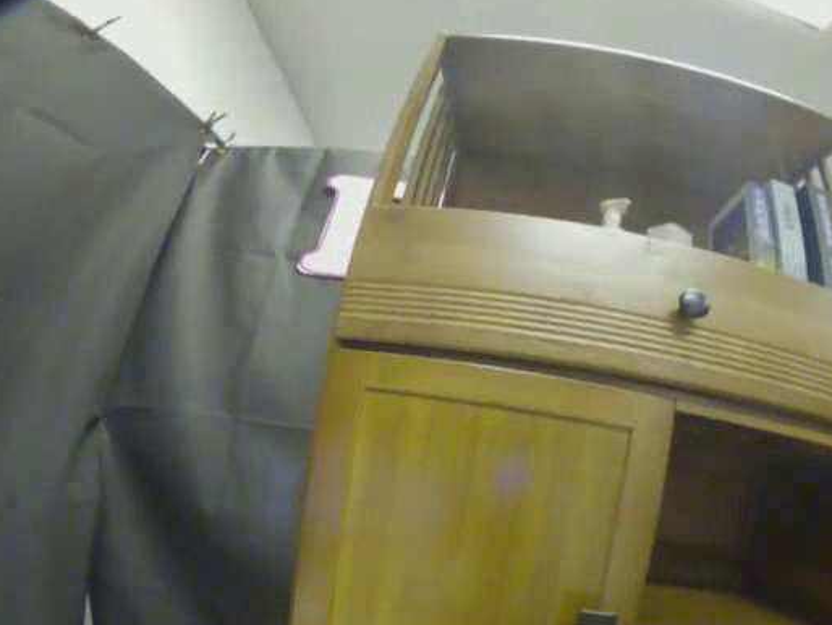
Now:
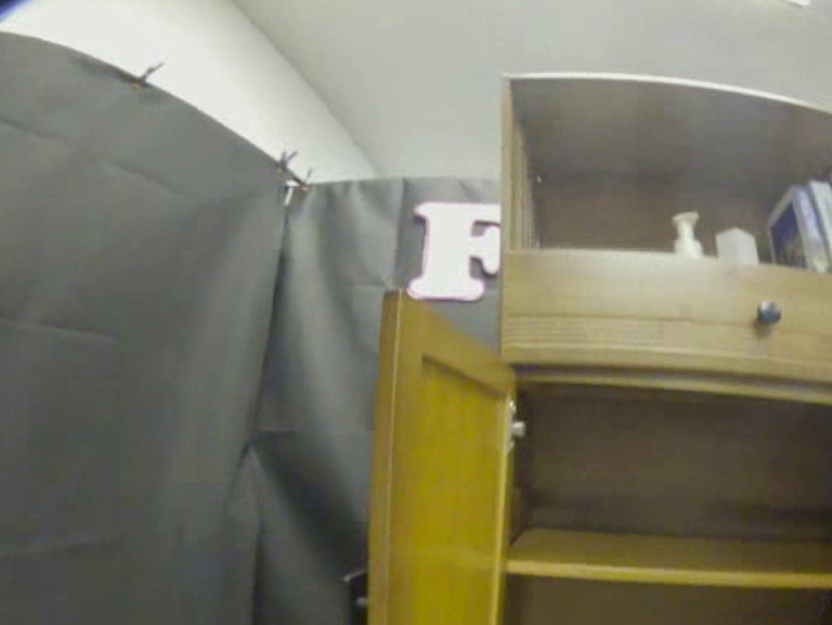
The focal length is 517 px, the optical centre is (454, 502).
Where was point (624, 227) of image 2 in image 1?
[542, 206]
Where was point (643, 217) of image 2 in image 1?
[568, 200]
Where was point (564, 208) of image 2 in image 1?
[480, 182]
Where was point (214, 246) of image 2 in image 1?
[107, 199]
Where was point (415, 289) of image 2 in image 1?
[306, 263]
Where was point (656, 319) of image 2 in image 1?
[539, 296]
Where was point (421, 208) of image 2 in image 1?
[335, 179]
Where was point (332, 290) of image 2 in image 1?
[220, 256]
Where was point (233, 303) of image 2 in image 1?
[112, 261]
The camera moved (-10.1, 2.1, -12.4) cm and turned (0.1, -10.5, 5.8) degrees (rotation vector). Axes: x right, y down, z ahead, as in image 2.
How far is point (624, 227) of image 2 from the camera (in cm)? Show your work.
Match in image 1: (542, 206)
Lens distortion: too large to triangulate
Depth by eye: about 88.8 cm
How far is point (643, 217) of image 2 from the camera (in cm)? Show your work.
Match in image 1: (568, 200)
Lens distortion: too large to triangulate
Depth by eye: about 87.3 cm
